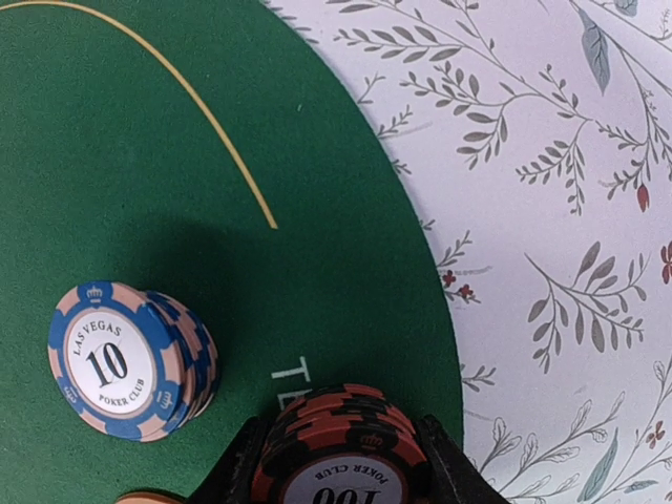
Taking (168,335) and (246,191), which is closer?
(168,335)

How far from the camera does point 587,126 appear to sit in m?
0.100

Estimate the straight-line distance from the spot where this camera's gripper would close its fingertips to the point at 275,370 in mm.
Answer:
27

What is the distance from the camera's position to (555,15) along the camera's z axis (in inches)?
3.97

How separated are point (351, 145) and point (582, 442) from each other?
134 mm

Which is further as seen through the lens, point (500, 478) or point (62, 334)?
point (500, 478)

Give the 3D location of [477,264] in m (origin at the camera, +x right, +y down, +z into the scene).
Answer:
(0.040, 0.004, 0.098)

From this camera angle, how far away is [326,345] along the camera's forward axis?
3.72 inches

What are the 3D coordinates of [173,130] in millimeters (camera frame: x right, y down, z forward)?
(-48, -35, 94)

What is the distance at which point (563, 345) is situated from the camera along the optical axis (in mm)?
99

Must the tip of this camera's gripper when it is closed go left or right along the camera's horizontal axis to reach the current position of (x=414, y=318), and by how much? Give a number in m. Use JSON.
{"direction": "right", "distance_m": 0.020}

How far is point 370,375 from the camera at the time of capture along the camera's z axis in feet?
0.311

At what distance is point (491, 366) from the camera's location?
0.098 m

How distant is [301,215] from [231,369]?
4.7 cm

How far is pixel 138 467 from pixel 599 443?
169 millimetres

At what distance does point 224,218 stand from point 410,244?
5.1 centimetres

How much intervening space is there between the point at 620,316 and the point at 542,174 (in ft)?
0.199

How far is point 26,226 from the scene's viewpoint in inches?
3.58

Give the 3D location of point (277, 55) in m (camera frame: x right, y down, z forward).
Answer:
(-0.018, -0.058, 0.095)

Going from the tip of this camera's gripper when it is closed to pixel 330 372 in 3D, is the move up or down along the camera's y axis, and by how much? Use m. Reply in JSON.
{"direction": "up", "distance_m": 0.019}

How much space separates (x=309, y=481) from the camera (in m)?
0.063

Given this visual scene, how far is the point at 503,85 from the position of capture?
99mm

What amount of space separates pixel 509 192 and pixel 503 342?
46 millimetres

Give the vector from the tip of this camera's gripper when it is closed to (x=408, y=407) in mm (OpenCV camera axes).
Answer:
(19, -7, 1)
